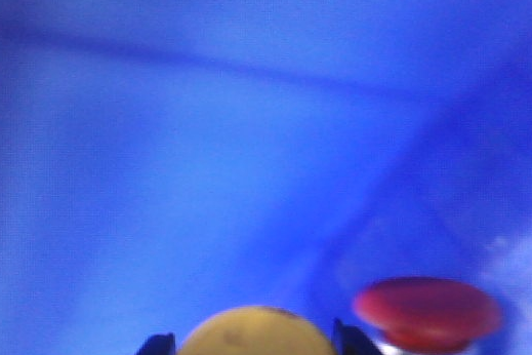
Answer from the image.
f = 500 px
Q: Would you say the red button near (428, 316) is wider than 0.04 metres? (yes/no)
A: no
